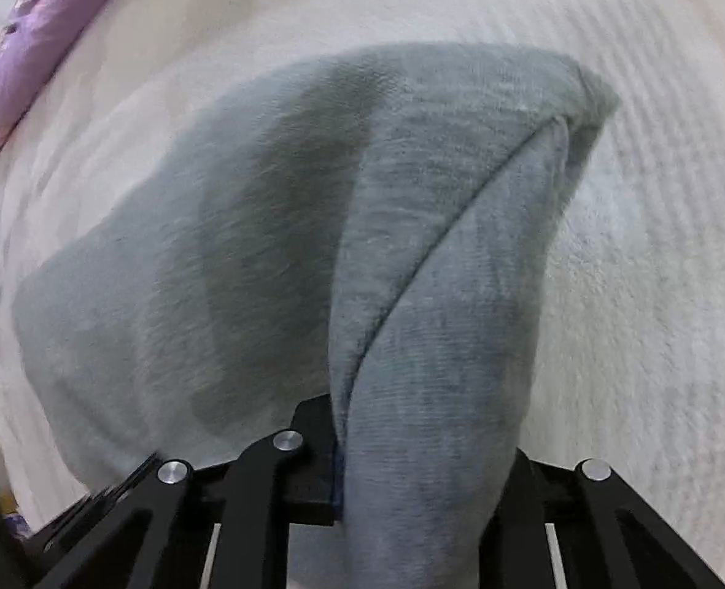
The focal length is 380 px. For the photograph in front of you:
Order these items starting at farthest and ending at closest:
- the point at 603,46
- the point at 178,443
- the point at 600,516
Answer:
the point at 178,443, the point at 603,46, the point at 600,516

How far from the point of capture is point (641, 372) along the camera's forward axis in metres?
0.116

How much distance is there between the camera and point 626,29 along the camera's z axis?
0.115 m

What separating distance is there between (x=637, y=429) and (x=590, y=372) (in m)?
0.035

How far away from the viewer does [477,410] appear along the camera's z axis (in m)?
0.068

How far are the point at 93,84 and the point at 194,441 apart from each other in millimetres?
409

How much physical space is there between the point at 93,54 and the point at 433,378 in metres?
0.559

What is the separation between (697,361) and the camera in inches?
4.19

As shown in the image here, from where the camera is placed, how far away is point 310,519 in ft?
0.231

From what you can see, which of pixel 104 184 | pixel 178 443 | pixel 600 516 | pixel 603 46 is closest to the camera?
pixel 600 516

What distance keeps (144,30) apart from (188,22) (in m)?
0.095

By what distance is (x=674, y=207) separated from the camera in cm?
11.2

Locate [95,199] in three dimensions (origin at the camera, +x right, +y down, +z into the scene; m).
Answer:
(-0.236, -0.081, 0.266)

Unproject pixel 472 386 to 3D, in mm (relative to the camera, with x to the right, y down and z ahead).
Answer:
(21, 18, 70)

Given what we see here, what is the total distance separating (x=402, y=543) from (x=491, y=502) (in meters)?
0.019

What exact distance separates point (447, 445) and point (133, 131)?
308 millimetres

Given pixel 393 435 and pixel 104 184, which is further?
pixel 104 184

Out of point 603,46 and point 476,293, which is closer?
point 476,293

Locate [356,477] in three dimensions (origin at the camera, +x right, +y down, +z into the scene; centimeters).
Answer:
(-0.2, 3.7, 7.1)

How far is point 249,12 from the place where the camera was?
20.1 cm

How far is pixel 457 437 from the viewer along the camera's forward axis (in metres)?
0.067

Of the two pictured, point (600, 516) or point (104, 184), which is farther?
point (104, 184)

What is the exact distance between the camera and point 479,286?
0.245ft
